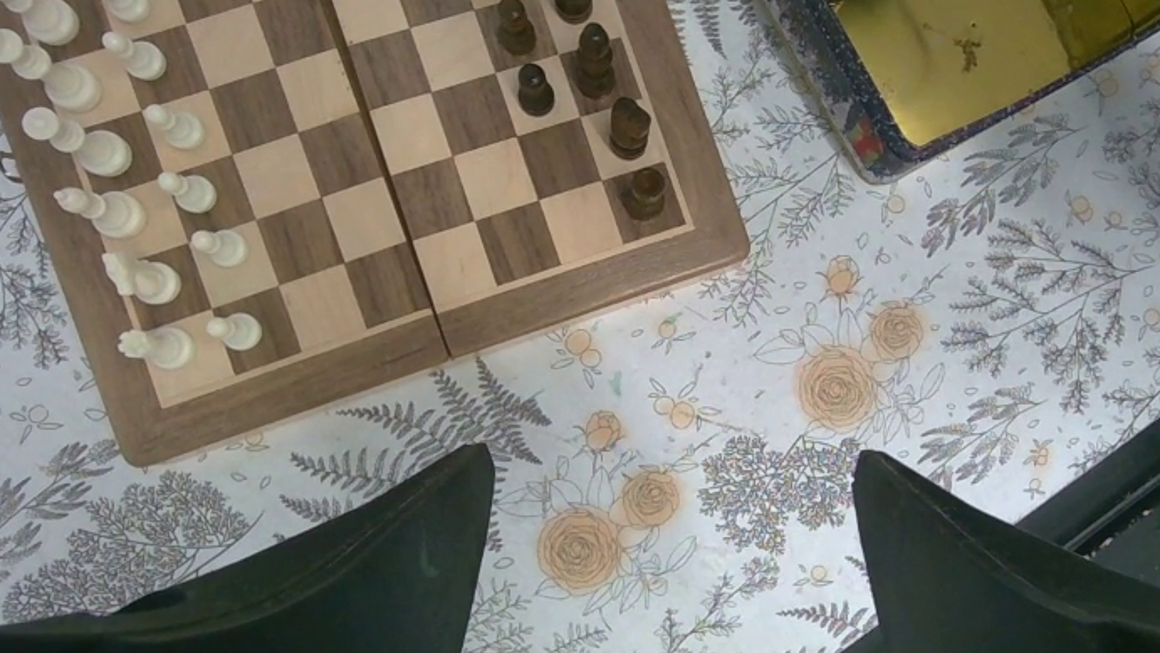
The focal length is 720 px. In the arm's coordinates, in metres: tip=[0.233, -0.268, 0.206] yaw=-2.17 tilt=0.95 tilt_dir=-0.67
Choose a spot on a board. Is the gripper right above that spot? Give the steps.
Board: at (423, 207)
Going straight down, the gripper lands at: (640, 437)
Offset right in the picture ≈ -0.098 m
Offset up in the picture ≈ 0.101 m
Picture right, in the arm's axes = (cos(yaw), sin(yaw)) = (cos(-2.17), sin(-2.17)) = (-0.564, -0.826)
Picture up, in the arm's axes = (-sin(yaw), cos(yaw)) = (0.826, -0.564)
Move = offset right · picture right + offset up · picture up = -0.098 · (-0.564, -0.826) + 0.101 · (0.826, -0.564) = (0.139, 0.024) m
Target = tip + move = (0.233, -0.268) + (0.139, 0.024) = (0.372, -0.244) m
Distance to move = √(0.139² + 0.024²) = 0.141 m
Lined up (within 0.02 m)? 0.141 ≥ 0.02, so no
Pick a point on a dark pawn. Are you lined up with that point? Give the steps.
Dark pawn: at (538, 93)
Going straight down, the gripper lands at: (640, 437)
Offset right in the picture ≈ -0.048 m
Offset up in the picture ≈ 0.148 m
Picture right, in the arm's axes = (cos(yaw), sin(yaw)) = (cos(-2.17), sin(-2.17)) = (-0.564, -0.826)
Picture up, in the arm's axes = (-sin(yaw), cos(yaw)) = (0.826, -0.564)
Move = offset right · picture right + offset up · picture up = -0.048 · (-0.564, -0.826) + 0.148 · (0.826, -0.564) = (0.149, -0.044) m
Target = tip + move = (0.233, -0.268) + (0.149, -0.044) = (0.382, -0.312) m
Distance to move = √(0.149² + (-0.044)²) = 0.155 m
Lined up (within 0.02 m)? 0.155 ≥ 0.02, so no
